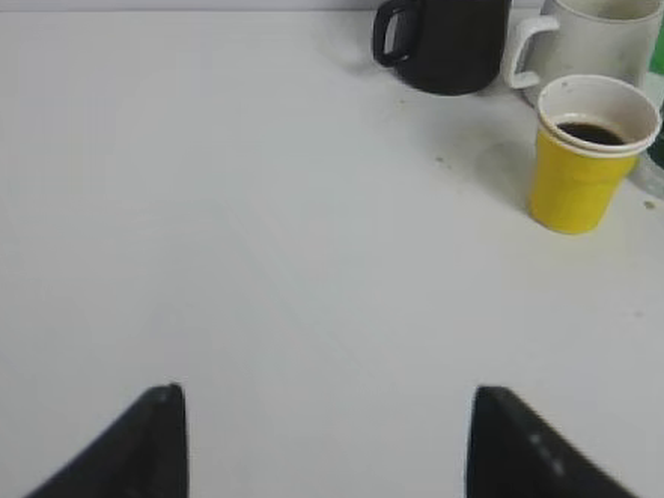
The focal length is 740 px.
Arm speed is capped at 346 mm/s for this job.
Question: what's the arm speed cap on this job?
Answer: The arm speed is capped at 346 mm/s.

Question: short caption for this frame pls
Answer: Mugs and a yellow cup on a white table

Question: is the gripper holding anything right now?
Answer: No, there's nothing between the jaws.

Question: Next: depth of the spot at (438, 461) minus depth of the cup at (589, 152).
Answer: -58 mm

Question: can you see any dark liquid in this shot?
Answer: Yes, in the yellow cup

